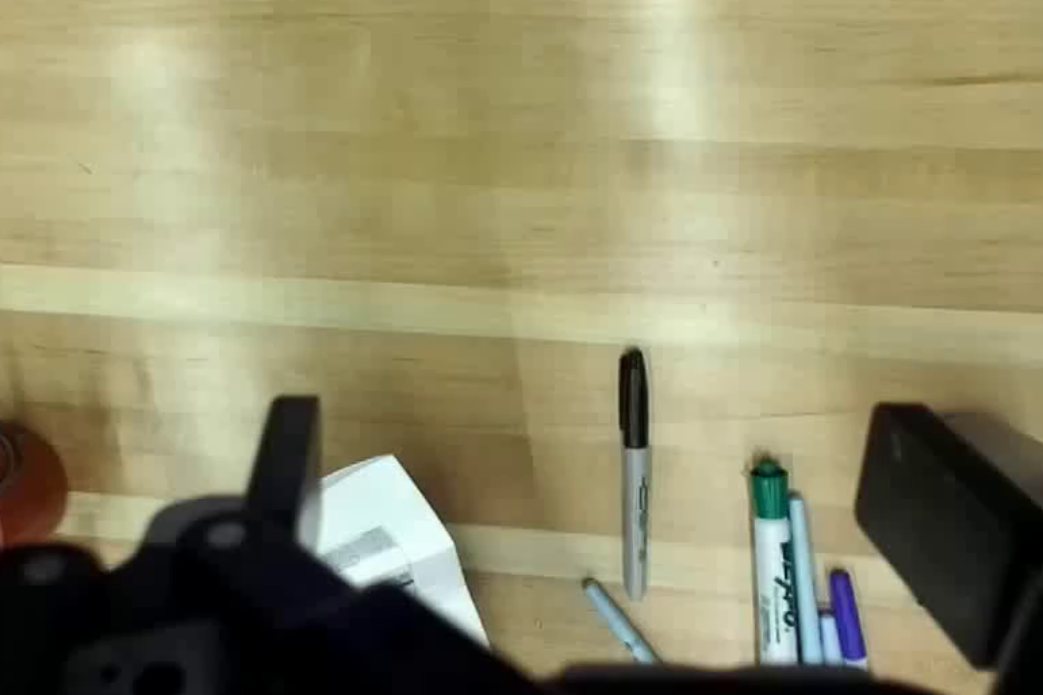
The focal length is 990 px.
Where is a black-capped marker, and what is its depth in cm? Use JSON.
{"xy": [637, 460], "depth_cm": 52.2}
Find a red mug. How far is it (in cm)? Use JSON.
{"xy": [39, 491], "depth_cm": 54.8}
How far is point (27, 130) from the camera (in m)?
0.544
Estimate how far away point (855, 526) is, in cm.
52.1
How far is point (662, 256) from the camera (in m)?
0.512
